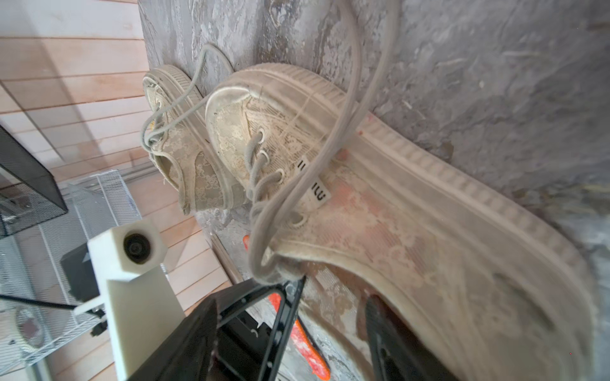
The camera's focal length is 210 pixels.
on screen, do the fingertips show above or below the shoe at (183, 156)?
below
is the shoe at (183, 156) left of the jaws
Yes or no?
yes
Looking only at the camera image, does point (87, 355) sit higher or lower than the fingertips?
lower
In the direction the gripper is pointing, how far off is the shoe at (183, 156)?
16.6 centimetres
